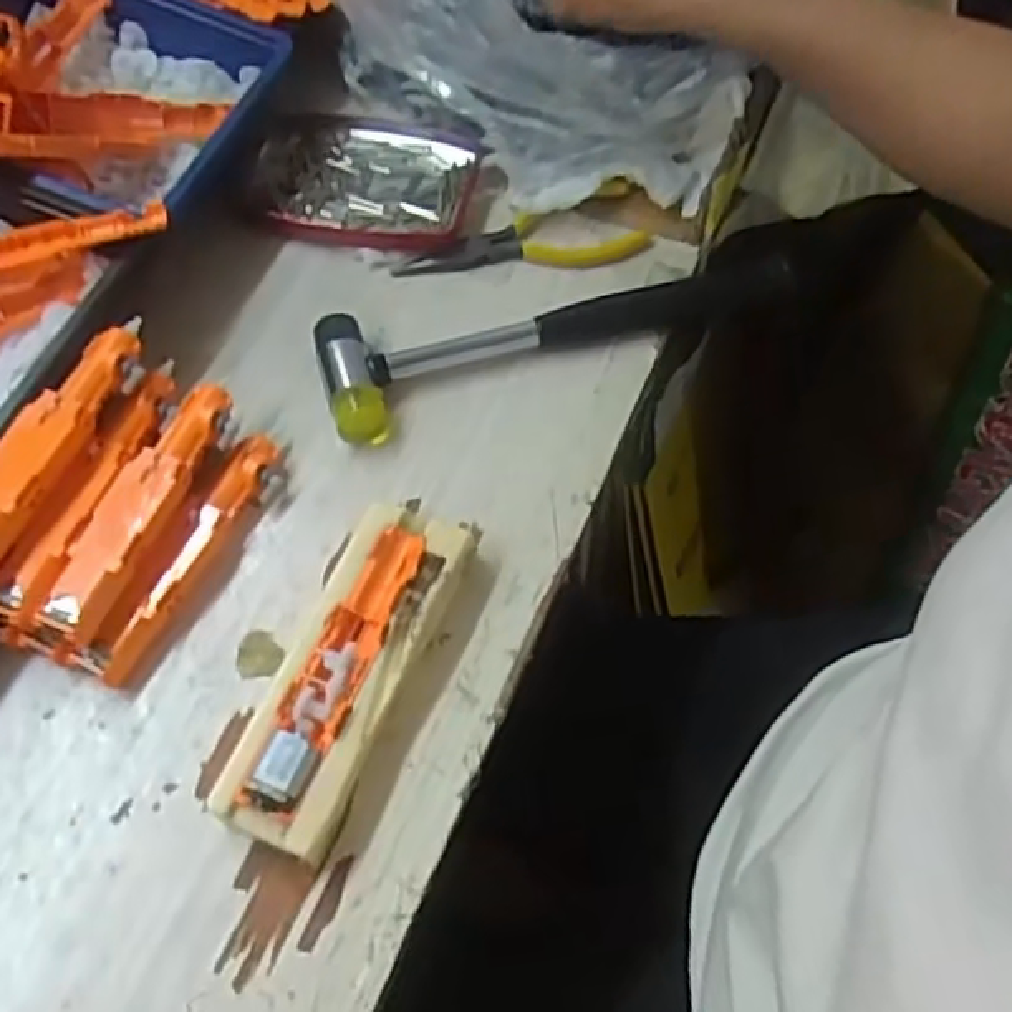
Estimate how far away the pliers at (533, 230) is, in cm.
51.2
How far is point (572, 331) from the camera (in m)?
0.475
